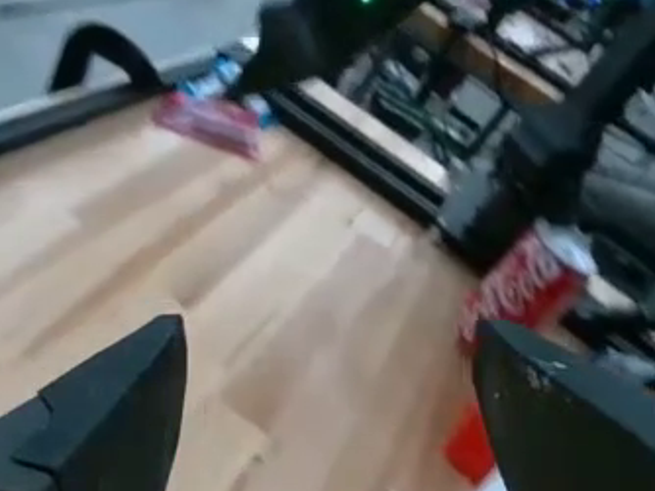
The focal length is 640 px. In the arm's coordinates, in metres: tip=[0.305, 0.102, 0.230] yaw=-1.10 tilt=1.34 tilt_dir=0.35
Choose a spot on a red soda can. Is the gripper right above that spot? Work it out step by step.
Red soda can: at (534, 283)
Going straight down, the gripper lands: below the picture
Gap right in the picture: about 0.283 m
Gap up in the picture: about 0.320 m
Picture right, in the arm's axes = (cos(yaw), sin(yaw)) = (cos(-1.10), sin(-1.10)) = (0.454, -0.891)
Picture up, in the arm's axes = (-sin(yaw), cos(yaw)) = (0.891, 0.454)
Move = gap right * picture right + gap up * picture up = 0.283 * (0.454, -0.891) + 0.320 * (0.891, 0.454) = (0.414, -0.107) m
Goal = tip + move = (0.305, 0.102) + (0.414, -0.107) = (0.719, -0.005) m
Distance to move = sqrt(0.414^2 + (-0.107)^2) = 0.428 m
Lined up (within 0.02 m)? 0.428 >= 0.02, so no
